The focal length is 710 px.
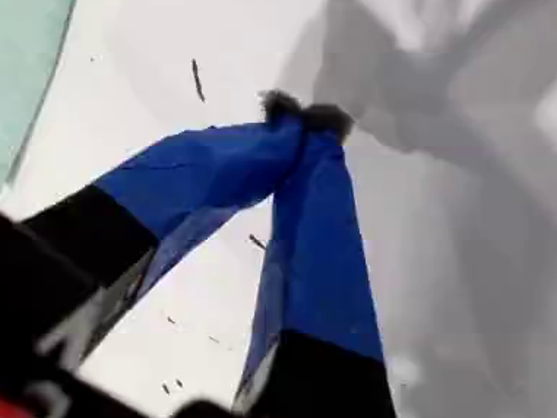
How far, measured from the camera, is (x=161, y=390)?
28.1cm

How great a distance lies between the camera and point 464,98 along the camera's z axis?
14.1cm

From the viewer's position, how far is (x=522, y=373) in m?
0.162

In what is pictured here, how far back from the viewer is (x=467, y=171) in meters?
0.146

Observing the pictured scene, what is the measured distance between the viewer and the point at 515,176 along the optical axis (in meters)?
0.140
